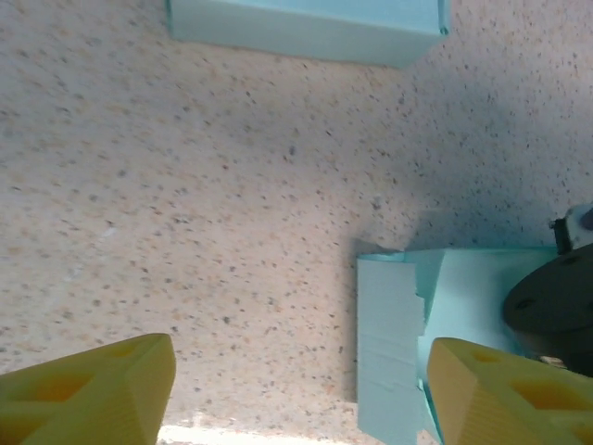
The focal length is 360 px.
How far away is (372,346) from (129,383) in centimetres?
15.5

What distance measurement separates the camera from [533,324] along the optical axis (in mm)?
114

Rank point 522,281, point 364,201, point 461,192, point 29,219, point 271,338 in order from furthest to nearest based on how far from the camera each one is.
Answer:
point 461,192
point 364,201
point 271,338
point 29,219
point 522,281

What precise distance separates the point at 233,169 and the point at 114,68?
0.081 meters

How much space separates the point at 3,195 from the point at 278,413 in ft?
0.607

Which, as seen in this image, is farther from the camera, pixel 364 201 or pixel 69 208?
pixel 364 201

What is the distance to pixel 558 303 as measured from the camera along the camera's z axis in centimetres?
11.6

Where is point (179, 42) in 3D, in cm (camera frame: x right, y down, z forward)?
(-6.5, -10.0, 20.0)

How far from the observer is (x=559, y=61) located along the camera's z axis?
284 millimetres

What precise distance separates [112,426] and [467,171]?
0.255 m

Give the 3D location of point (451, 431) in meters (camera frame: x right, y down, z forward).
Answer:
(0.035, 0.047, 0.080)

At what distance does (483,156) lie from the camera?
25.9 cm

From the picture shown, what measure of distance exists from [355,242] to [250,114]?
0.100 meters

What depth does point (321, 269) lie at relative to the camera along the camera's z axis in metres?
0.219

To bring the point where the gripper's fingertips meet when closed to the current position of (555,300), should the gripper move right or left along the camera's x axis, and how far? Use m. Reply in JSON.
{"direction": "right", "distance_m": 0.085}

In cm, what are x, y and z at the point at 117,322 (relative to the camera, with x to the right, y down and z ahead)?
(-9.3, 5.2, 18.6)

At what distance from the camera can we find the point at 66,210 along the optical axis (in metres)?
0.181

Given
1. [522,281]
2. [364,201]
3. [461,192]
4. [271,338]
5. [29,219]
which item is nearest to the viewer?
[522,281]

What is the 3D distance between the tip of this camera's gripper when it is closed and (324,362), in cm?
13.6

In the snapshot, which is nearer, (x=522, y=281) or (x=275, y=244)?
(x=522, y=281)

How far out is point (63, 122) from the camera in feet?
0.596

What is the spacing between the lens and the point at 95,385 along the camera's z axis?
65mm

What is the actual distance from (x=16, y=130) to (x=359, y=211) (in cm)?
19.0

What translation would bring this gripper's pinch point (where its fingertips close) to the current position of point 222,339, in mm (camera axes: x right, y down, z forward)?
(-42, 32, 108)

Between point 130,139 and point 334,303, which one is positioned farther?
point 334,303

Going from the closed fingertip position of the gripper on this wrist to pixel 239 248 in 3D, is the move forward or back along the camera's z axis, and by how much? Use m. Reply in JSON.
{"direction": "forward", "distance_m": 0.112}

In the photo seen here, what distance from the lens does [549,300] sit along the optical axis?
0.395 ft
